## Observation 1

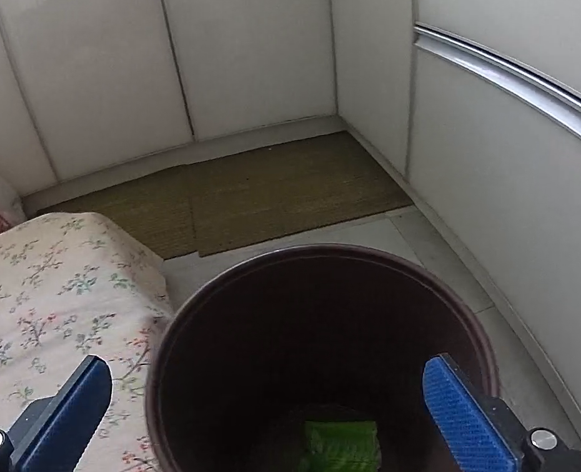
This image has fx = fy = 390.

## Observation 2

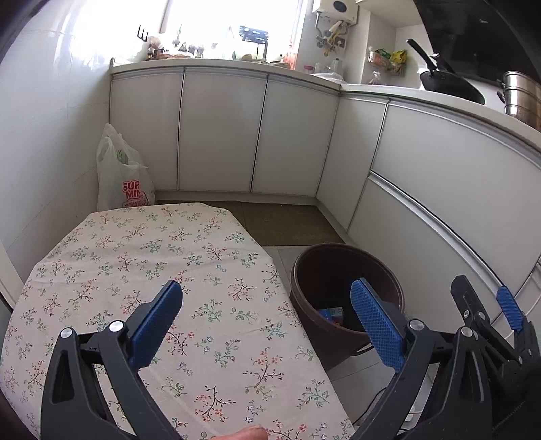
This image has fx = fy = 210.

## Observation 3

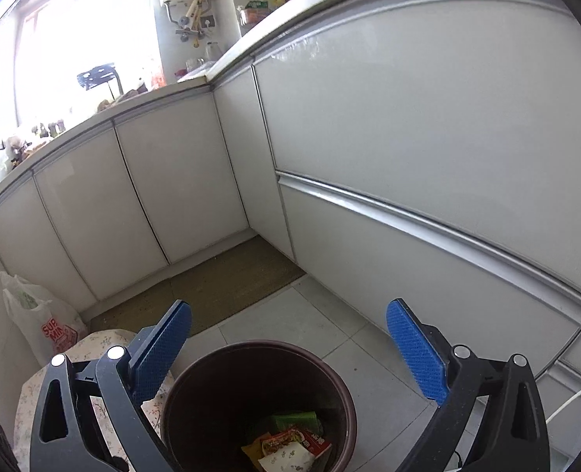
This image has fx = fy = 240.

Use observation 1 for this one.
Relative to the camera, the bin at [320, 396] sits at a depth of 0.471 m.
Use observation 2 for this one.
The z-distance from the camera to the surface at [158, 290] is 0.333 m.
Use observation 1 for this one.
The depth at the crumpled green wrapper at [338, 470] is 0.401 m.
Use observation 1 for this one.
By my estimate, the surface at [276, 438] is 0.454 m from the camera.
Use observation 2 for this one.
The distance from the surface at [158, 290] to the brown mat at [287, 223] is 0.843 m.
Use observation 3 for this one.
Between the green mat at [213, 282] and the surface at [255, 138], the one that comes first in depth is the surface at [255, 138].
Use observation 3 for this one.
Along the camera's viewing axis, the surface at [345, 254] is 0.526 m out.
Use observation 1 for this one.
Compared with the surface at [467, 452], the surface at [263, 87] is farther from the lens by 0.884 m.
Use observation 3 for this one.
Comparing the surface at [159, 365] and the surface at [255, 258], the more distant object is the surface at [255, 258].
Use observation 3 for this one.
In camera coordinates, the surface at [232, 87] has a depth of 0.636 m.
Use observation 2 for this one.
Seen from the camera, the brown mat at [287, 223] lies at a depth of 1.106 m.
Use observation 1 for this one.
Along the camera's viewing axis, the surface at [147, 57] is 0.817 m out.
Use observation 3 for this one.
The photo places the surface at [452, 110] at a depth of 0.197 m.
